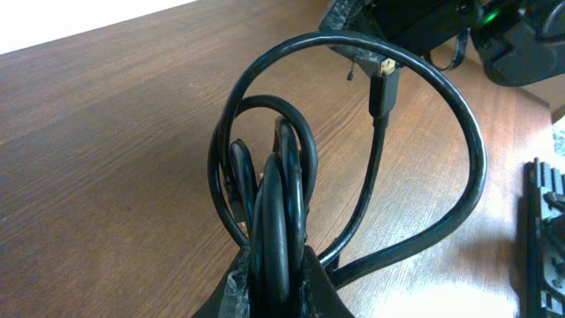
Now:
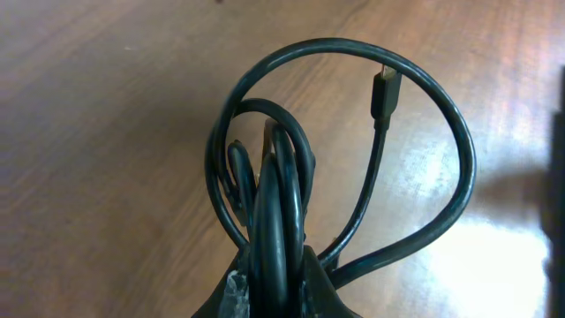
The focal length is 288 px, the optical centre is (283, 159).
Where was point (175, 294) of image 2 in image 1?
[211, 286]
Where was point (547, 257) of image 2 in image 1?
[516, 310]
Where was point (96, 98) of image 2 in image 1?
[162, 117]
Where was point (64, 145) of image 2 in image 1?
[132, 148]
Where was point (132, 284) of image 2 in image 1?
[176, 271]
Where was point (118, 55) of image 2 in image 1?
[184, 89]
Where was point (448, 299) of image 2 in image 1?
out of view
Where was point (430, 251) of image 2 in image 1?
[422, 287]
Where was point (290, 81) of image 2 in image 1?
[317, 135]
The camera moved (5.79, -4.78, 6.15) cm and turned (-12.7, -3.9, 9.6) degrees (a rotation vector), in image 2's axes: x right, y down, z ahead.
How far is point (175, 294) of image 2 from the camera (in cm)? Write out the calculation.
Match in image 1: (211, 286)
Lens distortion: small
With the camera's turn undone = (211, 286) rotated by (12.7, 3.9, -9.6) degrees = (251, 222)
Shift in x = 251 - 175 = 76 px
Pixels from centre = 251 - 283 = -32 px
Depth = (focal length * move right - pixels from centre * move ahead) / shift = (288 * 5.79 - (-32) * 6.15) / 76 = (1667.52 - (-196.8)) / 76 = 1864.32 / 76 = 24.5 cm
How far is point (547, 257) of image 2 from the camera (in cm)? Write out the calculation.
Match in image 1: (516, 310)
Lens distortion: small
With the camera's turn undone = (516, 310) rotated by (12.7, 3.9, -9.6) degrees = (548, 202)
Shift in y = 202 - 257 = -55 px
Pixels from centre = 202 - 159 = 43 px
Depth = (focal length * move down - pixels from centre * move ahead) / shift = (288 * (-4.78) - 43 * 6.15) / (-55) = (-1376.64 - 264.45) / (-55) = -1641.09 / (-55) = 29.8 cm
